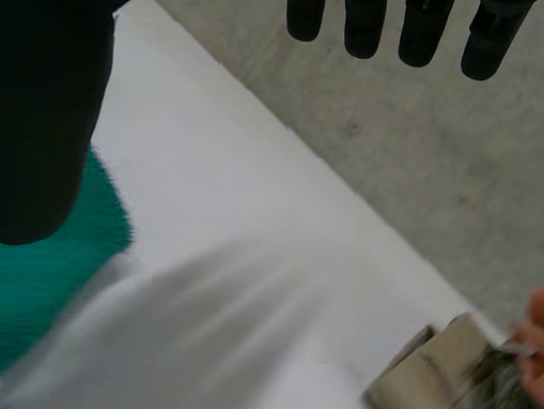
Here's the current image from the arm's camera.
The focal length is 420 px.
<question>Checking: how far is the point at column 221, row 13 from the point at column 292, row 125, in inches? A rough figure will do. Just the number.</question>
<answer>9</answer>
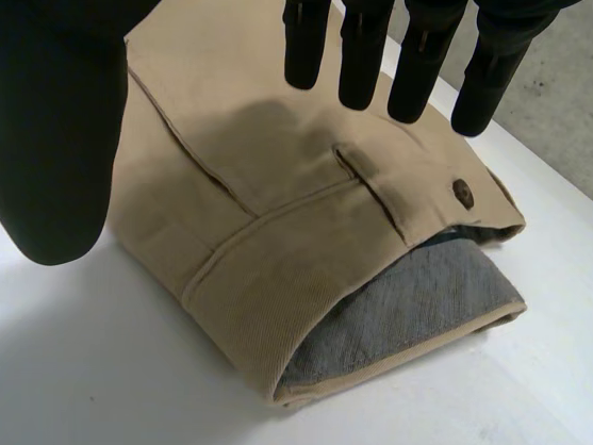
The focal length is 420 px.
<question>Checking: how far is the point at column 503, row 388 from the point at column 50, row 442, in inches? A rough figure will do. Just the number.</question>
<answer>7</answer>
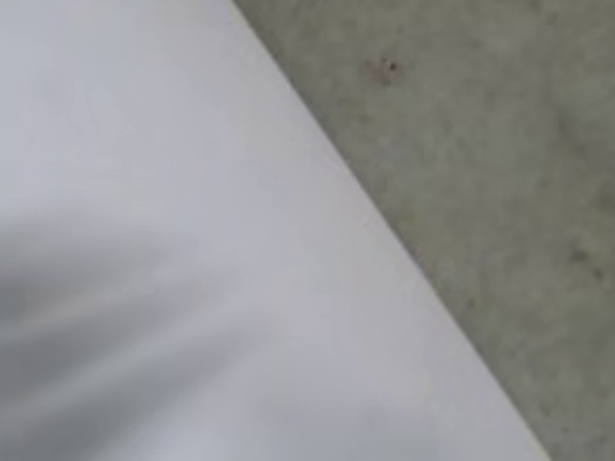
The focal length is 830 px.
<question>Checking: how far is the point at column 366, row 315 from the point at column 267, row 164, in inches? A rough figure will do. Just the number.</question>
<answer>4</answer>
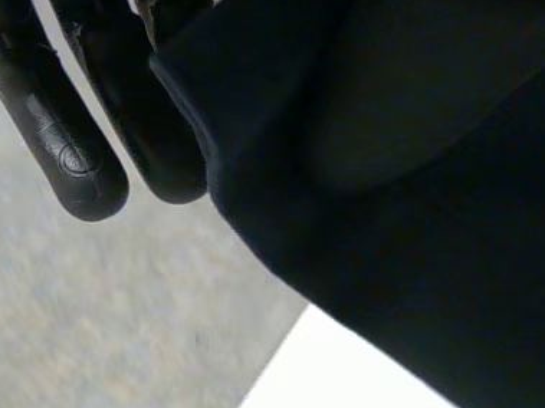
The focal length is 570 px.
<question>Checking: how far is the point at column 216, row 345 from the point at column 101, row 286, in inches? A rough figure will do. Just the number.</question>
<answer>7</answer>
